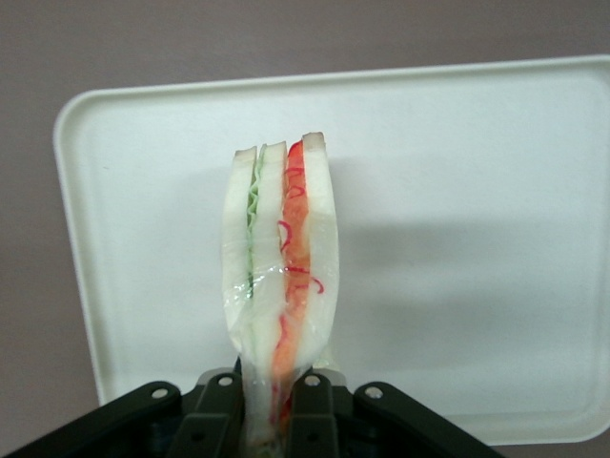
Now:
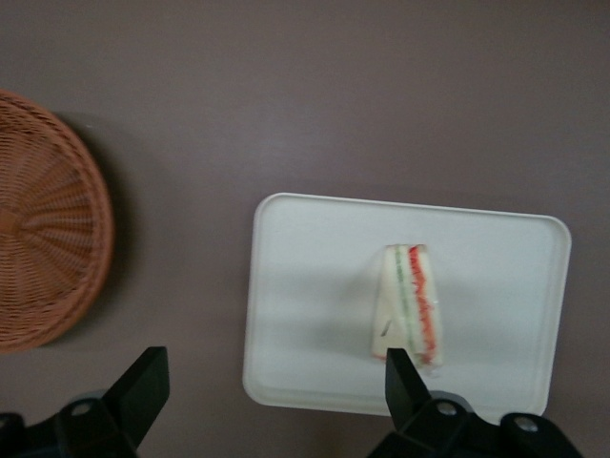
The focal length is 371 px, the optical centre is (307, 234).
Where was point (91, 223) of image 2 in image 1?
out of view
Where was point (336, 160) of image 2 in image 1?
[185, 13]
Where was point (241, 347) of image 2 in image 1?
[94, 370]
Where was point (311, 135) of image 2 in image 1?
out of view
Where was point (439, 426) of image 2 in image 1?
on the gripper
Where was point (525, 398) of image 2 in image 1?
[582, 390]
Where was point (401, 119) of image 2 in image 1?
out of view
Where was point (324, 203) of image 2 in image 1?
[177, 100]
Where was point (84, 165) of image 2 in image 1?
out of view
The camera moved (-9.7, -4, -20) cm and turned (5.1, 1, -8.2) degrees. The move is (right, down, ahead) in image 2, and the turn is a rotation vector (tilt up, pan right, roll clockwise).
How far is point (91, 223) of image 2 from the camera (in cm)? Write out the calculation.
Same point in image 1: out of view, so can't triangulate
Estimated depth ~ 43.5 cm
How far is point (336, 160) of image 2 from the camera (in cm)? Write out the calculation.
Same point in image 1: (185, 13)
Lens distortion: small
With the camera's turn undone = (185, 13) rotated by (-5.1, -1, 8.2) degrees = (213, 40)
Parallax in x = 213 - 336 = -123 px
Pixels from centre = 213 - 307 = -94 px
Depth = (focal length * move right - pixels from centre * move ahead) / parallax = (371 * (-9.7) - (-94) * (-20)) / (-123) = (-3598.7 - 1880) / (-123) = -5478.7 / (-123) = 44.5 cm
